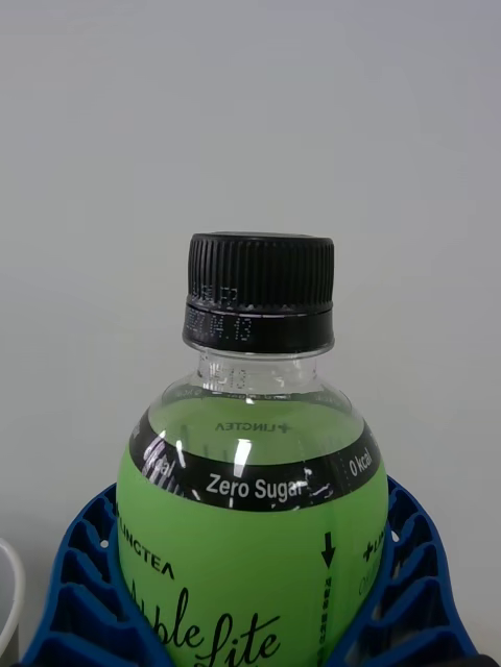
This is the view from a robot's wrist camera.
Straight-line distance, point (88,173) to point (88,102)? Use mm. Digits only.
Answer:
45
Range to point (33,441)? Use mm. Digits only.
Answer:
315
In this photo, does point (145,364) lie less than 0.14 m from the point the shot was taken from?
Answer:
no
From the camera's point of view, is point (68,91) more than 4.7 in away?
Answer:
yes
